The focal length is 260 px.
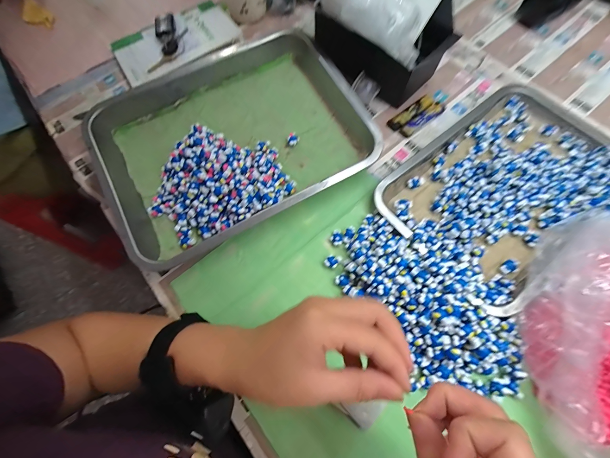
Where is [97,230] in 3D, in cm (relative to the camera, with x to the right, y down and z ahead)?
(-101.7, 0.7, 128.3)

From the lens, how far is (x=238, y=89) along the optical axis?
413mm

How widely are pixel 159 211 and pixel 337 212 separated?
0.805ft

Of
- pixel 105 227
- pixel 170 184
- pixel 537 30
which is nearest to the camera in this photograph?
pixel 170 184

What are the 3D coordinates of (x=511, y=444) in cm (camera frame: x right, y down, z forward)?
(9.7, 10.1, 12.2)

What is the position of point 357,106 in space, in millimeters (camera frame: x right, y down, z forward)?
(73, -167, 356)

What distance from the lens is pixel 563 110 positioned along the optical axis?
387mm

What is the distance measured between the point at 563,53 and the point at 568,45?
2.2cm

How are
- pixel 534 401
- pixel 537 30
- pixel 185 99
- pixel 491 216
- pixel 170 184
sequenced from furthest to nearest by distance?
pixel 537 30 → pixel 185 99 → pixel 170 184 → pixel 491 216 → pixel 534 401

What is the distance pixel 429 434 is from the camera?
0.514 feet

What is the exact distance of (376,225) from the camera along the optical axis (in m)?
0.330

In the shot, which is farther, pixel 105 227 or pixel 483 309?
pixel 105 227

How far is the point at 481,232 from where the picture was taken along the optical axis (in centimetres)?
32.3

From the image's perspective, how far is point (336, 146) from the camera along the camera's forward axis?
15.27 inches

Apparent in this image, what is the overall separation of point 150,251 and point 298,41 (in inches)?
14.93

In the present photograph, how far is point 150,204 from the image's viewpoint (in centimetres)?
35.8

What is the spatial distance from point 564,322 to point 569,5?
56.4 cm

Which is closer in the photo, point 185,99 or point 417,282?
point 417,282

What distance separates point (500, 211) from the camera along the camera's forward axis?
320 millimetres

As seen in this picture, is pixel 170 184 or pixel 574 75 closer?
pixel 170 184

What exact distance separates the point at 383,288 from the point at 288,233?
141 millimetres

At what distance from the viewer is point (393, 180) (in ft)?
1.137

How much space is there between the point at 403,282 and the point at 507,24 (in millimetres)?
522
